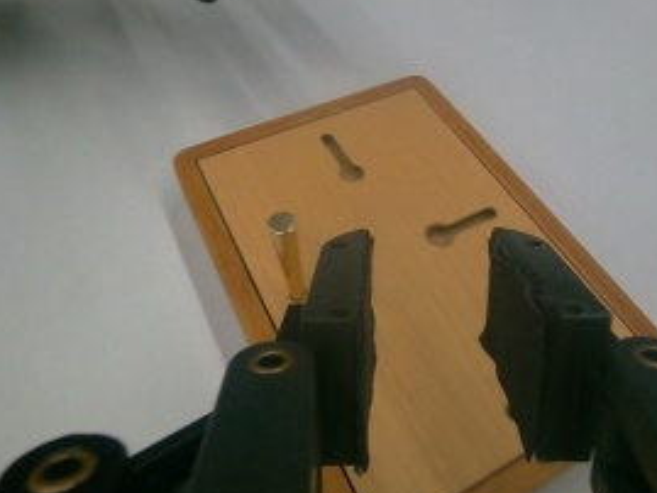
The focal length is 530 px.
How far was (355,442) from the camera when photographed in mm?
74

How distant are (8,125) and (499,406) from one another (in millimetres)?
249

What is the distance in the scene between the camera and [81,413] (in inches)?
7.25

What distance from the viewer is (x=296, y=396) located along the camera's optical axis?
0.211 ft

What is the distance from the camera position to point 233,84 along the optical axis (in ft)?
0.903

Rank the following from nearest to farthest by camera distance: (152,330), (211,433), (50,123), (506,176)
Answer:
(211,433) → (152,330) → (506,176) → (50,123)

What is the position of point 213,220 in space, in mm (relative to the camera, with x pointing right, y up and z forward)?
(-45, 10, 218)

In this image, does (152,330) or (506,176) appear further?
(506,176)

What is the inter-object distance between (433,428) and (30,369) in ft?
0.455

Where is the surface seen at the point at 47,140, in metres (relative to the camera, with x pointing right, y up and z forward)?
(-0.128, 0.049, 0.256)

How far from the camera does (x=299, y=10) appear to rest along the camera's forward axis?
0.311 metres

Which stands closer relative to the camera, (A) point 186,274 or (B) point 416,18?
(A) point 186,274

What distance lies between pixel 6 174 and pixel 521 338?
24.2 centimetres

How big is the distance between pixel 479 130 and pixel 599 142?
58mm

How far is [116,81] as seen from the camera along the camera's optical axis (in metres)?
0.278

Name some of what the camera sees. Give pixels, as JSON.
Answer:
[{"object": "short brass-coloured pin", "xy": [289, 259]}]

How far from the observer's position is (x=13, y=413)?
0.609ft

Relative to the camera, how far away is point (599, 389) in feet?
0.228
